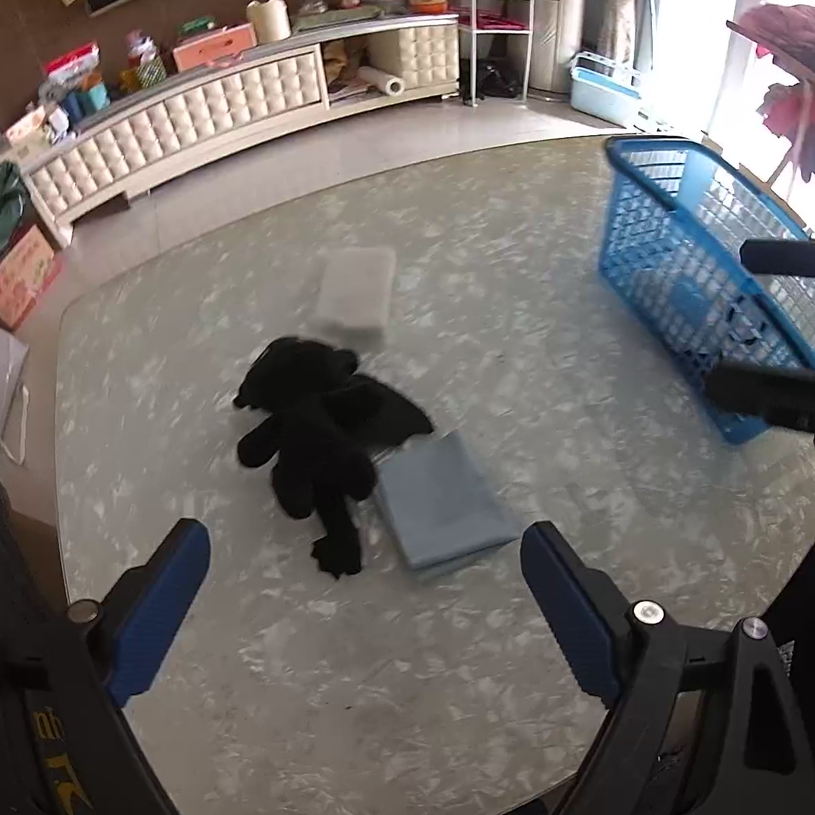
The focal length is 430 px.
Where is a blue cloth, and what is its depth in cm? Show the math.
Pixel: (441, 502)
Edge pixels: (386, 530), (486, 477)
Span in the image = sqrt((486 - 386)^2 + (530 - 477)^2) = 113 px
Real span: about 7.0 cm
Depth = focal length * real span / span in the image = 430 * 7.0 / 113 = 26.6 cm
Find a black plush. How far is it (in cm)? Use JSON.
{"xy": [321, 425], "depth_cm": 24.8}
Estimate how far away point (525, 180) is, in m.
0.423
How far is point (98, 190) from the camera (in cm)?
112.3
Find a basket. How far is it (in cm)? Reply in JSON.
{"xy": [695, 273], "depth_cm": 21.4}
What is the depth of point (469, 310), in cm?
33.4
